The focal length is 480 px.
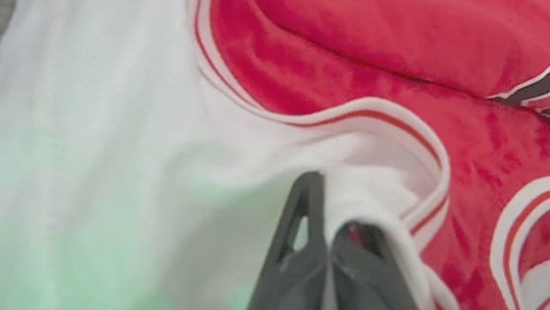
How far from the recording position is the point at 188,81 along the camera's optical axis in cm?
13.4

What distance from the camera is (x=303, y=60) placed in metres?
0.16

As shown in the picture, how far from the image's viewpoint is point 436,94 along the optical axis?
19.9cm

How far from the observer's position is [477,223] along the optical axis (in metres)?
0.18

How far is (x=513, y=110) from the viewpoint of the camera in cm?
23.0

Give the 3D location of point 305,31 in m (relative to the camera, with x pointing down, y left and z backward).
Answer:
(-0.043, -0.010, -0.165)

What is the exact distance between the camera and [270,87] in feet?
0.50

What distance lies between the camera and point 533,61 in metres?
0.22

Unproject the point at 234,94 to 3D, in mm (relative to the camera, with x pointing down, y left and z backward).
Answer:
(-18, 12, -145)

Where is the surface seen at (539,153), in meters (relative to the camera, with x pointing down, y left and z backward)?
(0.000, -0.132, -0.230)

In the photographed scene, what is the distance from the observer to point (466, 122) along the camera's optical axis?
20.5 cm

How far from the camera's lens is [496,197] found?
0.20 metres
